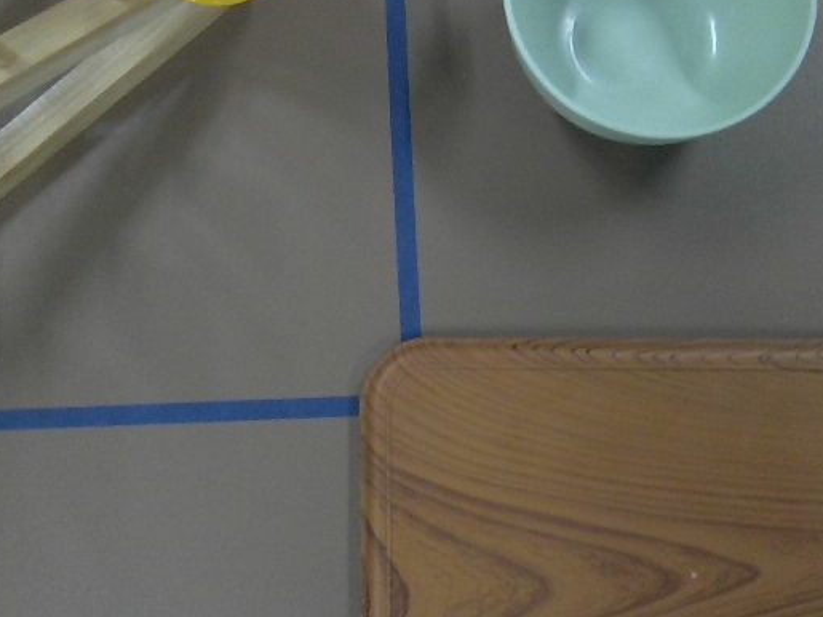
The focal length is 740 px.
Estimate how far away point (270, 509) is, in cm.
34.7
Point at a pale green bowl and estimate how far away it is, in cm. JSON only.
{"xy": [657, 34], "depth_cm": 36.2}
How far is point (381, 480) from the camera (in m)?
0.34
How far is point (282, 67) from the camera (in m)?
0.36
